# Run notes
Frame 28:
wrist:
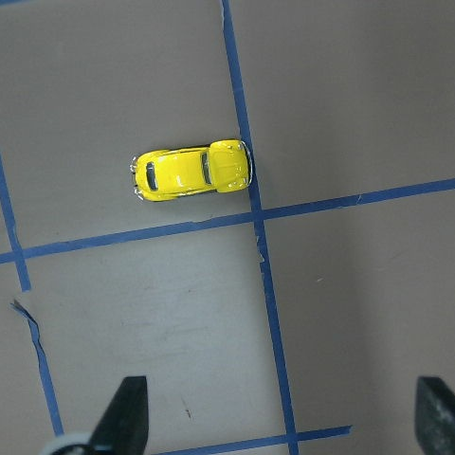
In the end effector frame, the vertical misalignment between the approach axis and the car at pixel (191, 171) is 8.2cm up.
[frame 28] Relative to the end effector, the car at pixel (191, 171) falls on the left.
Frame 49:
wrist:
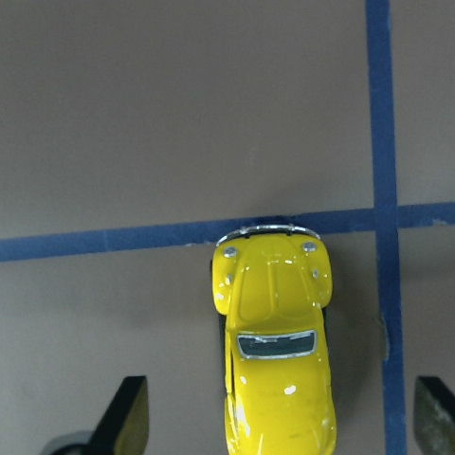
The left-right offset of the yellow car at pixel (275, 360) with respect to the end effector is 0.1cm to the left.
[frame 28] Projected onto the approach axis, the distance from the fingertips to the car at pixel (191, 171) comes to 24.0cm.
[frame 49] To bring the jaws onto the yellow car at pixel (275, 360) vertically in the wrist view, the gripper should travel 0.9cm up.
